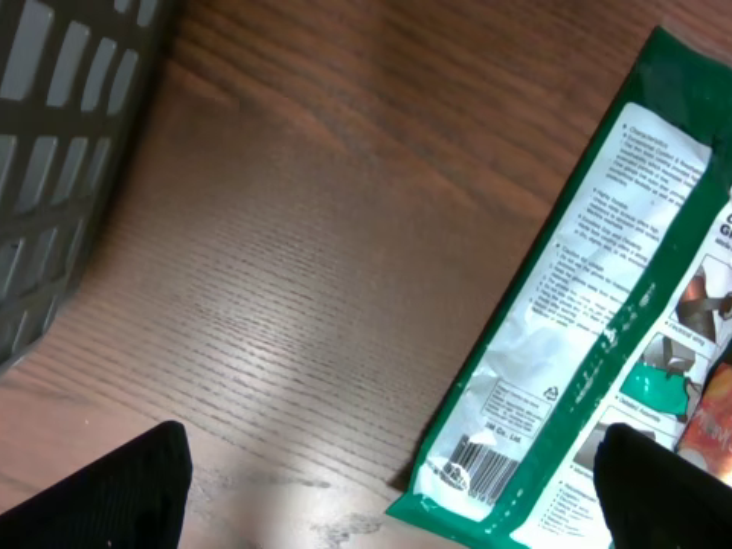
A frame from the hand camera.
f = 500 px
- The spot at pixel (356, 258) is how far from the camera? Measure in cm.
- 26.6 cm
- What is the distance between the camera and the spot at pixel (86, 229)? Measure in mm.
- 225 mm
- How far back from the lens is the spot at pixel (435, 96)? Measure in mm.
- 249 mm
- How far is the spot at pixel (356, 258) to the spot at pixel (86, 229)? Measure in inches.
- 5.0 in
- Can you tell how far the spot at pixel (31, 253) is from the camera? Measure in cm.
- 18.2 cm
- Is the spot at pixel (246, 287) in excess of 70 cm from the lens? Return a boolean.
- false
